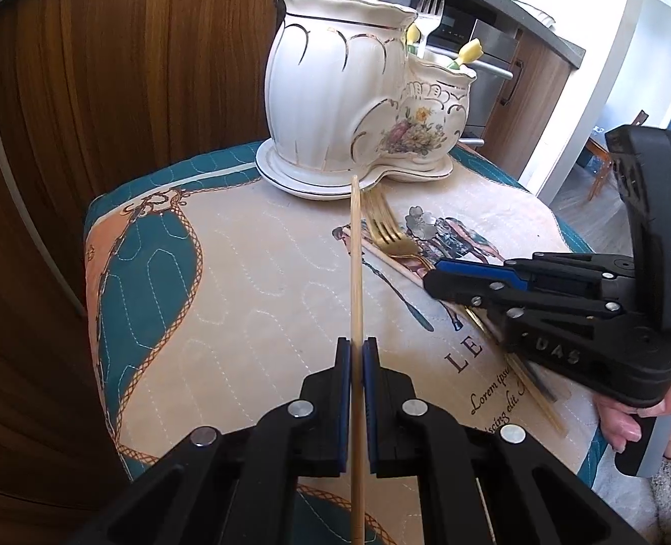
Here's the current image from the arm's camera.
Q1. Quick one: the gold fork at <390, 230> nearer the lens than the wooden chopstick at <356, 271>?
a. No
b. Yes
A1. a

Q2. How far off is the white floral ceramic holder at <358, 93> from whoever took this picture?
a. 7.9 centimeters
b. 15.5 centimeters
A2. b

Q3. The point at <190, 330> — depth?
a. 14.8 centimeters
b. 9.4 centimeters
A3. a

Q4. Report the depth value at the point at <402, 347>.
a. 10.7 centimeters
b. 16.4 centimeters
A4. b

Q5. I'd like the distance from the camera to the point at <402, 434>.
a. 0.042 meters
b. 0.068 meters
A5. b

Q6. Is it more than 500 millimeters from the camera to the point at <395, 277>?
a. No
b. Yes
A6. a

